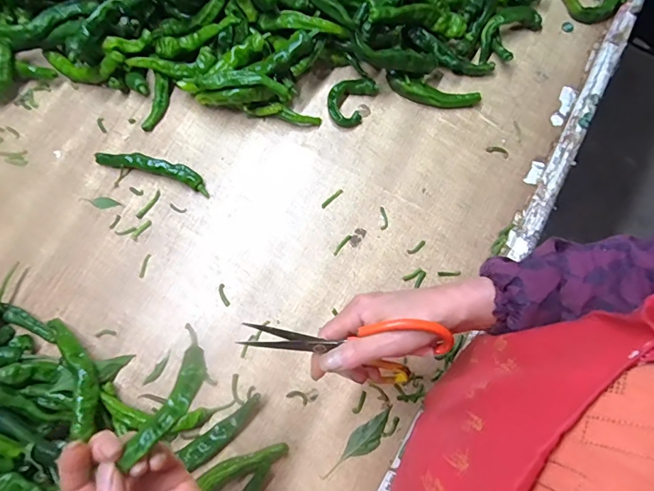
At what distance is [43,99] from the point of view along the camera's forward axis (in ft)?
1.953

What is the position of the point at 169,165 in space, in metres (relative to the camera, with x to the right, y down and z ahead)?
(-0.199, -0.101, 0.549)

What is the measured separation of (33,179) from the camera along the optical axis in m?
0.566

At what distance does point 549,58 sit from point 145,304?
2.088 feet

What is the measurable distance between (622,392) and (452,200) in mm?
372

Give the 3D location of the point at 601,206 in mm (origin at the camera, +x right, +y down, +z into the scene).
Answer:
(887, -125, 1402)

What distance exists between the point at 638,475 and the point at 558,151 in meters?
0.455

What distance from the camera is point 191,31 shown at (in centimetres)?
55.4

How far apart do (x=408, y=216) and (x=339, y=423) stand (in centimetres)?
26.5

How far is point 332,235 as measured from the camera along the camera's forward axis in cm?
54.9

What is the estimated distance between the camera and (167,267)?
540 mm

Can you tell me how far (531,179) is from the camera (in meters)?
0.569

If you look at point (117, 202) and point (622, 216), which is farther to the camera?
point (622, 216)

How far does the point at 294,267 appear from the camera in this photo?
21.25 inches

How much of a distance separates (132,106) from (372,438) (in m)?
0.524

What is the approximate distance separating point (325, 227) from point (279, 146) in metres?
0.128

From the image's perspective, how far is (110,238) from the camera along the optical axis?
1.798 ft

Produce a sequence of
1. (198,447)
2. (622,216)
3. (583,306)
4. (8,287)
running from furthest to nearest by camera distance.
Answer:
1. (622,216)
2. (8,287)
3. (198,447)
4. (583,306)

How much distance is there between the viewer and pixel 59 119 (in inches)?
23.17

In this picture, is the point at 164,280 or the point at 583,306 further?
the point at 164,280

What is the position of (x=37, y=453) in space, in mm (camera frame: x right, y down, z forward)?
(-290, 208, 435)

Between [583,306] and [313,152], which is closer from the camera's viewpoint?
[583,306]

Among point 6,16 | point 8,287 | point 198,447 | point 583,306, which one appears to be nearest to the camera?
point 583,306
